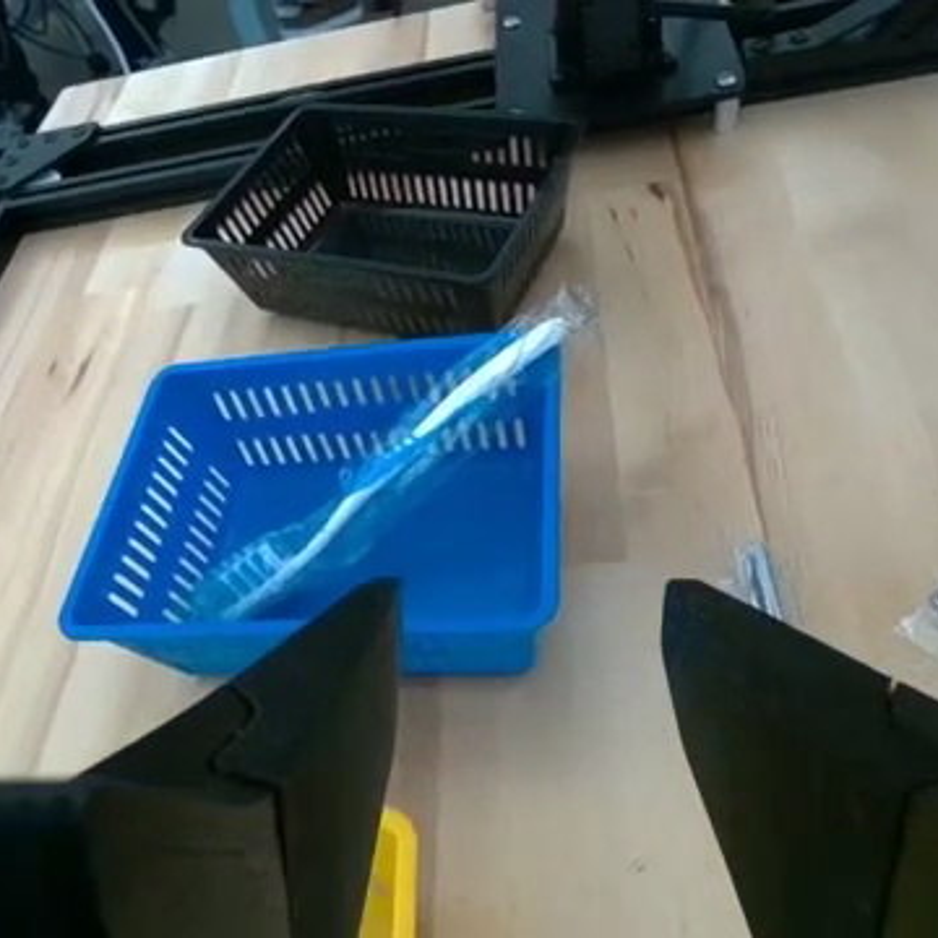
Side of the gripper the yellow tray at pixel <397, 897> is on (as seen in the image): left
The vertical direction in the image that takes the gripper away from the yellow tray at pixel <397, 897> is up.
